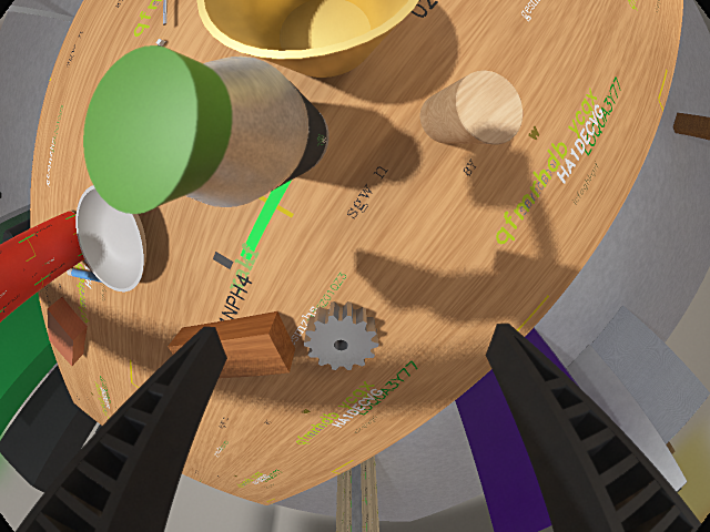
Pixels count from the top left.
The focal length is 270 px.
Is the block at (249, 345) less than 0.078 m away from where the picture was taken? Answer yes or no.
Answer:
no
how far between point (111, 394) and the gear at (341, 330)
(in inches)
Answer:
approx. 17.2 in
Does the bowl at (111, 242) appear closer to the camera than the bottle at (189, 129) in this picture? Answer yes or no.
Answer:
no
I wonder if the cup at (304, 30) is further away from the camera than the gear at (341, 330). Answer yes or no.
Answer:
no
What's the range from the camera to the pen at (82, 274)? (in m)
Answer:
approx. 0.175 m
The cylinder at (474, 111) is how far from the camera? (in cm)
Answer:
approx. 8.7 cm
